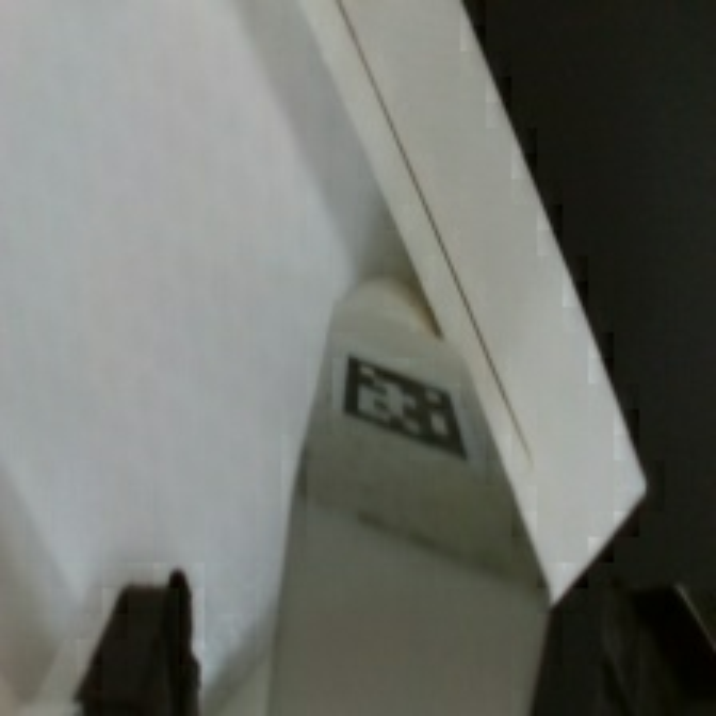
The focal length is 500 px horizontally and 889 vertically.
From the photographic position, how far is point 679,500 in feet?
0.504

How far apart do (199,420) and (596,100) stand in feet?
0.409

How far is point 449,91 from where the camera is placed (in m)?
0.114

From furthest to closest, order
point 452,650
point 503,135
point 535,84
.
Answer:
point 535,84 > point 503,135 > point 452,650

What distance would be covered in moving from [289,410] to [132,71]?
6.8 centimetres

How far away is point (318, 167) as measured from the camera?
5.57 inches

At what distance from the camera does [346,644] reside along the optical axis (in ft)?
0.208

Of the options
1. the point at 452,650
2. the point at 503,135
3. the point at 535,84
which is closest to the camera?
the point at 452,650

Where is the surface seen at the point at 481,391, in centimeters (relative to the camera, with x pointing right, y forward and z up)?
(2.9, 12.4, -0.5)

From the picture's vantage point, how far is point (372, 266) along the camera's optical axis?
0.476ft

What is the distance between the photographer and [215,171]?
142 mm

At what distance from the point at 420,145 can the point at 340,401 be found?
48mm

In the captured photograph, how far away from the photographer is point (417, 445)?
8.0 cm

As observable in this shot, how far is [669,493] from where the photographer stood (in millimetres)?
153

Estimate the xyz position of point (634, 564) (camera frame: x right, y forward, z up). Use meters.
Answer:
(0.084, 0.156, -0.037)

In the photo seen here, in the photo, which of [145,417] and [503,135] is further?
[145,417]

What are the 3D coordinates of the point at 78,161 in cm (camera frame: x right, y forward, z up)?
(-8.1, 14.4, 3.0)

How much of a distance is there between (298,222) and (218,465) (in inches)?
1.93

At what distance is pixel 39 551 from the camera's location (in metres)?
0.160

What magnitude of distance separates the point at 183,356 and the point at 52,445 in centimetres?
4.5

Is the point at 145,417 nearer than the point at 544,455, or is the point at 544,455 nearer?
the point at 544,455

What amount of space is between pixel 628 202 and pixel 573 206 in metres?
0.015

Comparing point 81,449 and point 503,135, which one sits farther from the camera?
point 81,449
